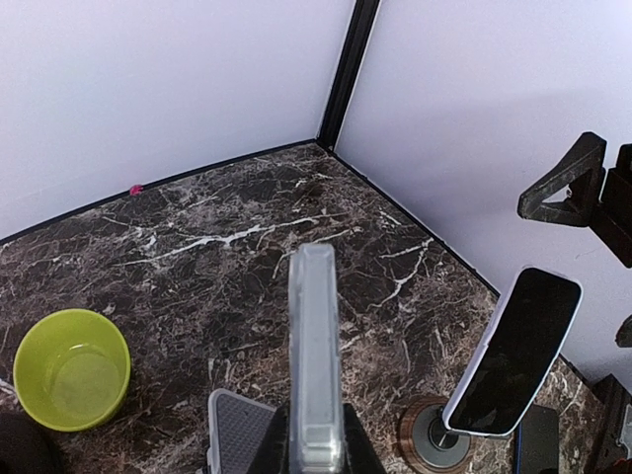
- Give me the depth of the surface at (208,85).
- around 45.1 cm
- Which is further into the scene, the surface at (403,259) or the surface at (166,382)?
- the surface at (403,259)
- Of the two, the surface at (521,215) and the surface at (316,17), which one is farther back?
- the surface at (316,17)
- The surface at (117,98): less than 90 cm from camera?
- yes
